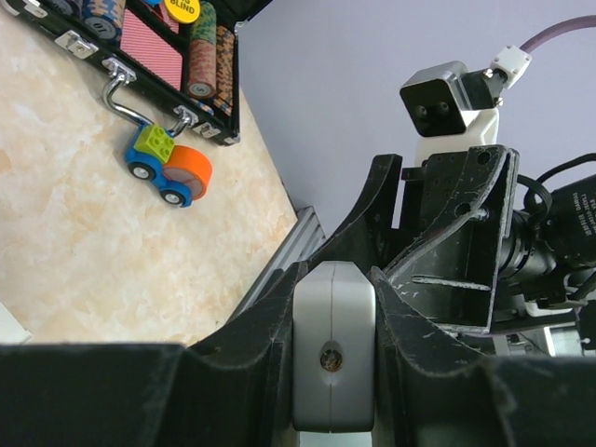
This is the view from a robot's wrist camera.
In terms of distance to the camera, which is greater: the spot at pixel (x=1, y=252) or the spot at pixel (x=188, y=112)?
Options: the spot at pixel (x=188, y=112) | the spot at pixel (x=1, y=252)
the spot at pixel (x=188, y=112)
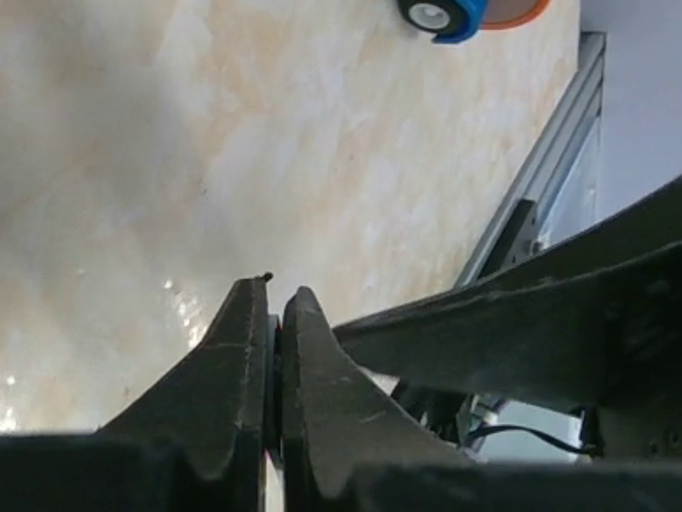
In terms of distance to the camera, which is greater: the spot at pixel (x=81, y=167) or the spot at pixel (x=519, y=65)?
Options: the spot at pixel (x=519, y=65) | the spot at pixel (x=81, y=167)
the spot at pixel (x=519, y=65)
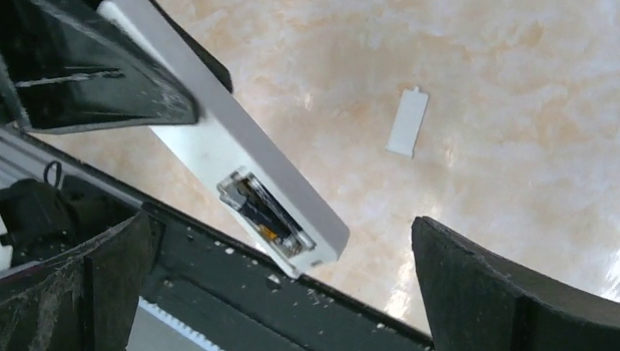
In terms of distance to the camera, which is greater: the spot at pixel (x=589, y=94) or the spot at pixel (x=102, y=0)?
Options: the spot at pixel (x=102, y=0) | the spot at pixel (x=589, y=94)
the spot at pixel (x=589, y=94)
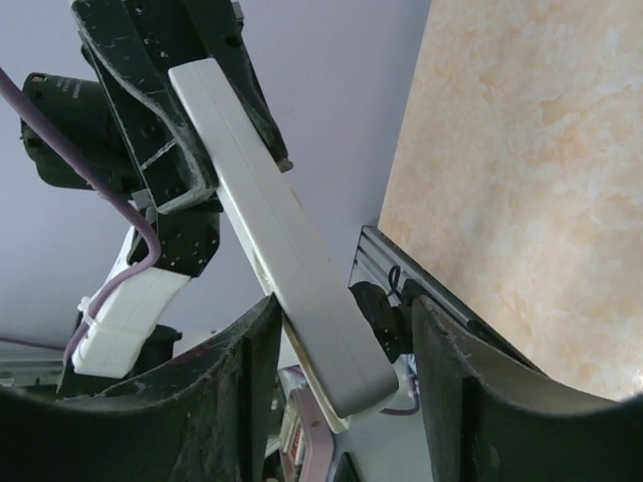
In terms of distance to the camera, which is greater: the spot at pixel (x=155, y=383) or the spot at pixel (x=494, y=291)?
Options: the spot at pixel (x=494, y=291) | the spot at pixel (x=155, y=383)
the spot at pixel (x=494, y=291)
